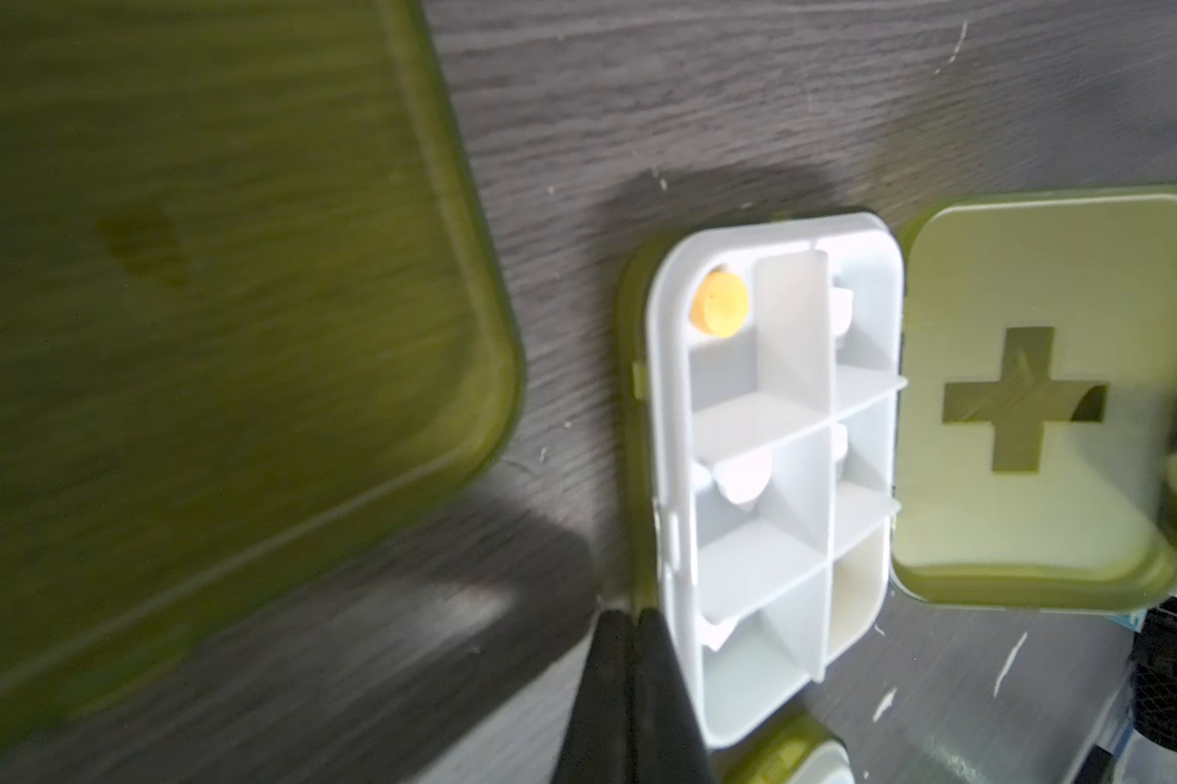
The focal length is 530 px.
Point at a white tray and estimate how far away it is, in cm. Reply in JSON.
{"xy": [773, 571], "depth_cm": 9.4}
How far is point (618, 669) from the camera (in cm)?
7.9
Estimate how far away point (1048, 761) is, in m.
0.306
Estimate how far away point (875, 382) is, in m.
0.097
